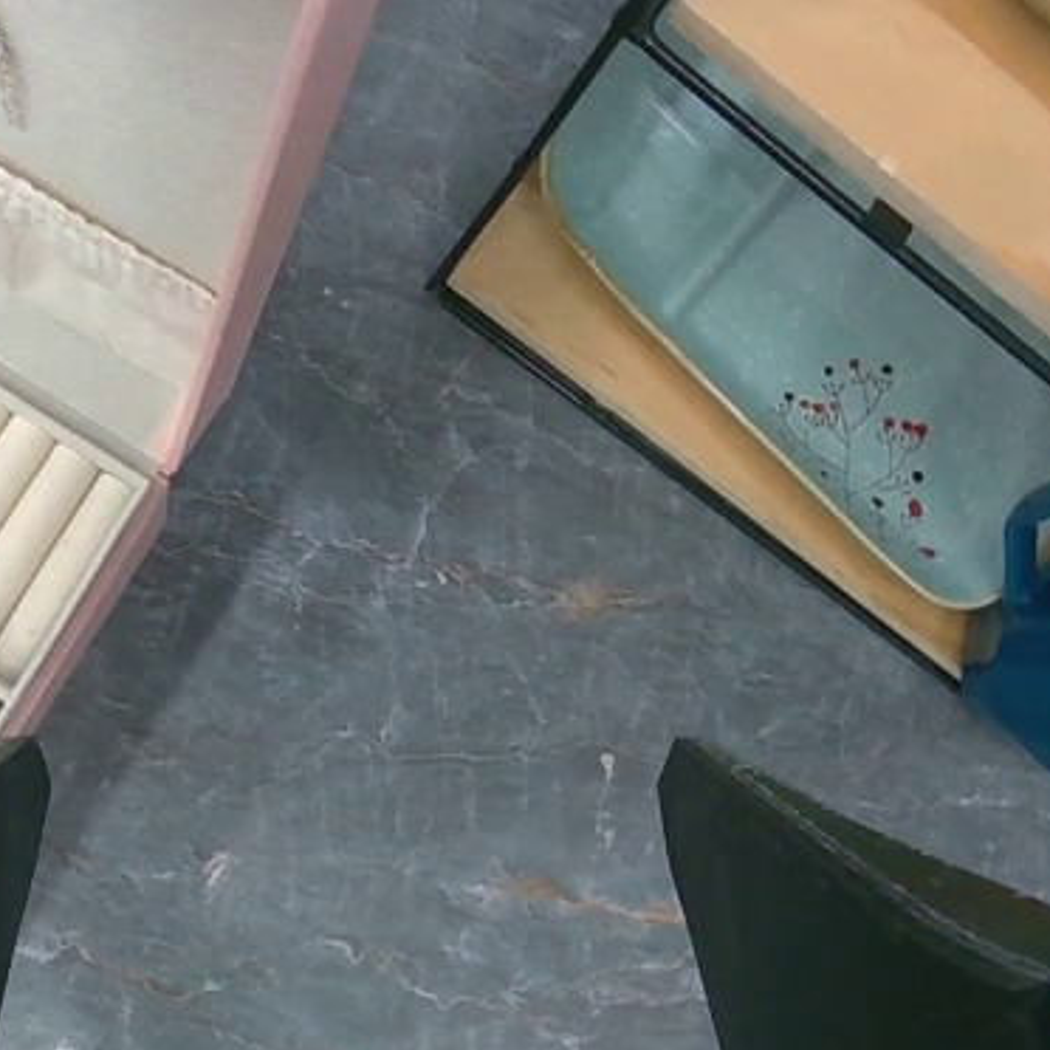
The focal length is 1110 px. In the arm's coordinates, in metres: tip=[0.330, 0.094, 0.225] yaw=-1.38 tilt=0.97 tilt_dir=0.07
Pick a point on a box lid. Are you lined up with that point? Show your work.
Box lid: pixel (91, 252)
Where the gripper would land if lowered vertically: (239, 733)
Gap right in the picture: about -0.041 m
Gap up in the picture: about 0.104 m
Picture right, in the arm's axes = (cos(yaw), sin(yaw)) = (cos(-1.38), sin(-1.38)) = (0.190, -0.982)
Picture up, in the arm's axes = (-sin(yaw), cos(yaw)) = (0.982, 0.190)
Move = gap right * picture right + gap up * picture up = -0.041 * (0.190, -0.982) + 0.104 * (0.982, 0.190) = (0.094, 0.060) m
New position = tip + move = (0.330, 0.094) + (0.094, 0.060) = (0.424, 0.154) m
Length of the move = sqrt(0.094^2 + 0.060^2) = 0.112 m
Lined up (within 0.02 m)? 0.112 >= 0.02, so no
